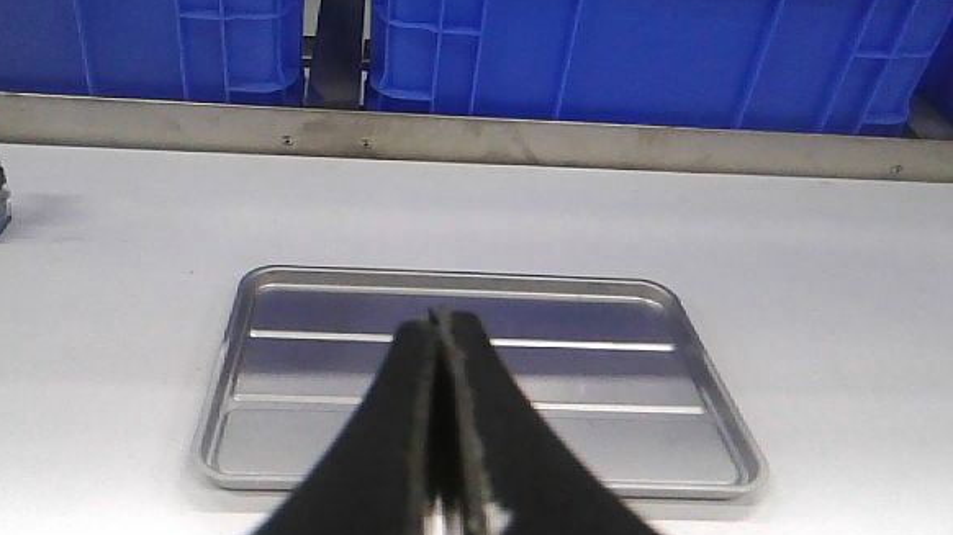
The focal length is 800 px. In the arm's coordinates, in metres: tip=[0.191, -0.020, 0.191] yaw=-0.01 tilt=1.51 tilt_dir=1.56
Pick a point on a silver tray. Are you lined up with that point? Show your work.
Silver tray: pixel (605, 355)
Where the gripper would land if lowered straight down: below the picture
Offset right in the picture ≈ 0.094 m
Offset up in the picture ≈ 0.241 m
Picture right, in the arm's axes = (cos(yaw), sin(yaw)) = (cos(-0.01), sin(-0.01)) = (1.000, -0.010)
Picture up, in the arm's axes = (-sin(yaw), cos(yaw)) = (0.010, 1.000)
Move = offset right × picture right + offset up × picture up = 0.094 × (1.000, -0.010) + 0.241 × (0.010, 1.000) = (0.096, 0.240) m
Target = tip + move = (0.191, -0.020) + (0.096, 0.240) = (0.287, 0.220) m
Distance to move = √(0.096² + 0.240²) = 0.258 m
Lined up (within 0.02 m)? 0.258 ≥ 0.02, so no
